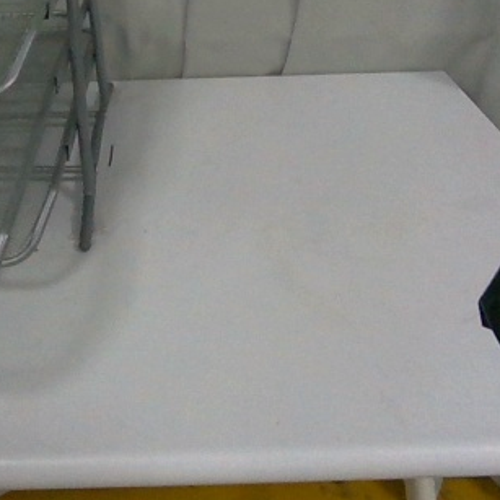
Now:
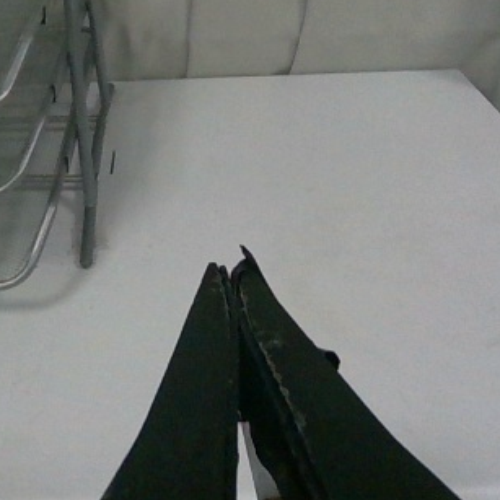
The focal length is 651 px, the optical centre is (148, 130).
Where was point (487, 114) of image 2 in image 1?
[470, 113]
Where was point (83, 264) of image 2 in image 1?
[82, 248]
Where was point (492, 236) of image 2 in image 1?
[469, 225]
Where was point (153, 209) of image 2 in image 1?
[149, 198]
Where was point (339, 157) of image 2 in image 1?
[327, 151]
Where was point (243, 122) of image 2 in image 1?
[236, 119]
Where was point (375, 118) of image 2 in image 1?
[362, 115]
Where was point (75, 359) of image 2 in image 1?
[73, 333]
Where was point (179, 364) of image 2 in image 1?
on the gripper
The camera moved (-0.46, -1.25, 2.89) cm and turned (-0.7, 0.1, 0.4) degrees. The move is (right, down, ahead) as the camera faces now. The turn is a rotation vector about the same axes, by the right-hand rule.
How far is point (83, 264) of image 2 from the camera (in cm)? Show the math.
In image 1: (82, 248)
Lens distortion: small
With the camera's turn undone = (82, 248) rotated by (0.7, -0.1, -0.4) degrees = (82, 240)
Parallax in y = 240 − 264 = -24 px
Pixels from centre = 240 − 130 = 110 px
Depth = (focal length × move down − pixels from centre × move ahead) / parallax = (651 × (-1.25) − 110 × 2.89) / (-24) = (-813.75 − 317.9) / (-24) = -1131.65 / (-24) = 47.2 cm
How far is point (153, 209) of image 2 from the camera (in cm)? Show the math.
In image 1: (149, 198)
Lens distortion: small
With the camera's turn undone = (149, 198) rotated by (0.7, -0.1, -0.4) degrees = (148, 190)
Parallax in y = 190 − 209 = -19 px
Pixels from centre = 190 − 130 = 60 px
Depth = (focal length × move down − pixels from centre × move ahead) / parallax = (651 × (-1.25) − 60 × 2.89) / (-19) = (-813.75 − 173.4) / (-19) = -987.15 / (-19) = 52.0 cm
